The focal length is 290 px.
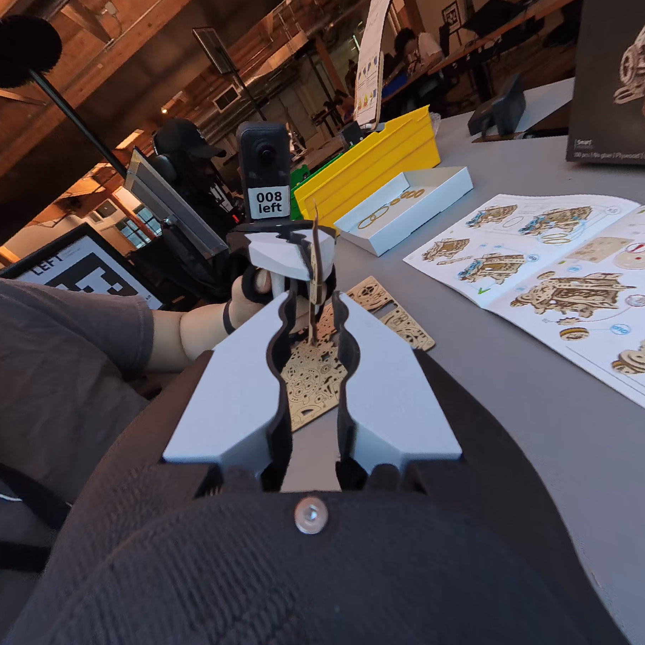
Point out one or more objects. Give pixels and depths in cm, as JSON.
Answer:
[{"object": "plywood parts sheet", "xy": [308, 380], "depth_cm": 30.4}, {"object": "white tray", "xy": [418, 211], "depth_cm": 40.5}]

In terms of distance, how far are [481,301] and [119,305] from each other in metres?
0.474

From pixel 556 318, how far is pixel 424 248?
19.6 centimetres

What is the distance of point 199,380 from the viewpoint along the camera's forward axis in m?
0.082

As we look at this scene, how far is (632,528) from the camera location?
0.394 feet

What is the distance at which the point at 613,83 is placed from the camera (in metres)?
0.244

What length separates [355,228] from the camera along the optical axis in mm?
571

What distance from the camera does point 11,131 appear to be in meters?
3.828

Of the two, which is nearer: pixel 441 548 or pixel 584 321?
pixel 441 548

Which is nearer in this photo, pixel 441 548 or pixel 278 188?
pixel 441 548

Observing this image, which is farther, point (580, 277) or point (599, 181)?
point (599, 181)

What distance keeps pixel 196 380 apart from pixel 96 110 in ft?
19.716

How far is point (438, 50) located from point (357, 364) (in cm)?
463.1

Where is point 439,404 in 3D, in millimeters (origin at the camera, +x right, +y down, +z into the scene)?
(31, 21, 76)

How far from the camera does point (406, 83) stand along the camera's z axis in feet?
11.124

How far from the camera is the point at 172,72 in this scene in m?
4.078

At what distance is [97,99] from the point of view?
395.6 centimetres

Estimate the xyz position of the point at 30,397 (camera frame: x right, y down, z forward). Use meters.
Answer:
(-0.291, 0.074, 0.281)
